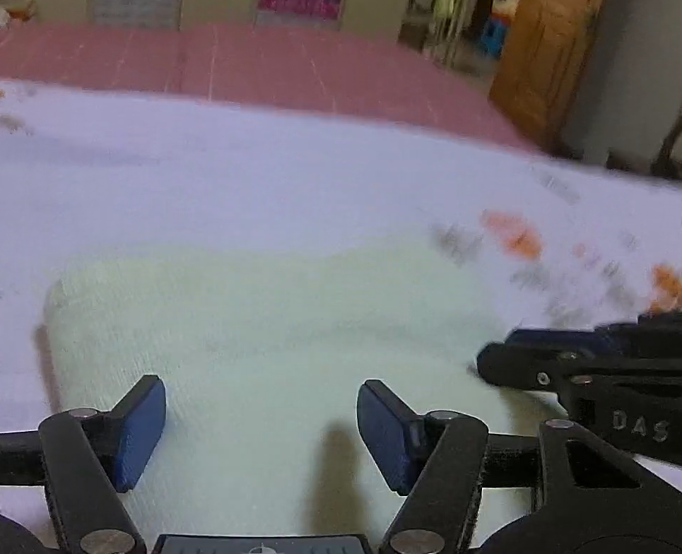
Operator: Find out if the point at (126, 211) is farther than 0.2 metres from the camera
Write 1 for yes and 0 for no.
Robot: 1
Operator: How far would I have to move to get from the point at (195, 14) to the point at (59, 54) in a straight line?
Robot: 0.94 metres
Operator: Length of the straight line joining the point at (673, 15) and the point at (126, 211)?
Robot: 3.11 metres
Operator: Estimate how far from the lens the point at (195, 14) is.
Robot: 2.15 metres
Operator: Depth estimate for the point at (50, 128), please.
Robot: 0.36 metres
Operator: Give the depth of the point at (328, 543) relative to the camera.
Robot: 0.06 metres
